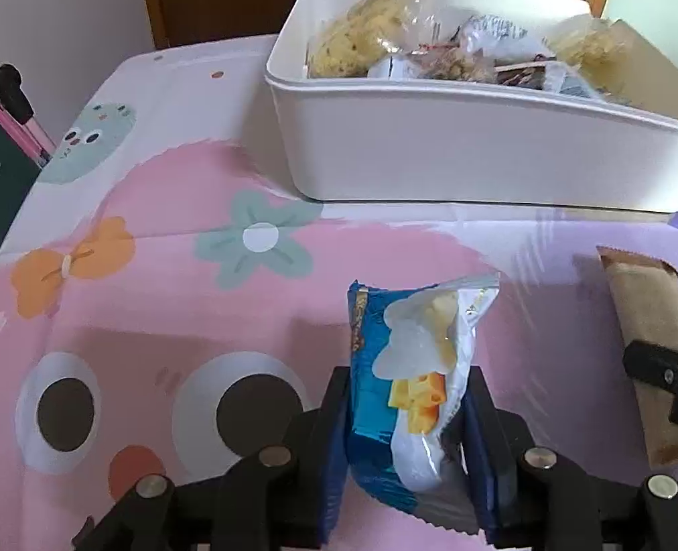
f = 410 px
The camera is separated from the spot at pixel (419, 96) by 7.0 inches.
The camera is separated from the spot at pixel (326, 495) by 2.8 inches.
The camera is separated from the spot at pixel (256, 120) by 12.1 inches.
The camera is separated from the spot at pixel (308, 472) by 3.0 inches.
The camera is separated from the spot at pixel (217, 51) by 15.5 inches.
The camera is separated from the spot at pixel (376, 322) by 4.6 inches.
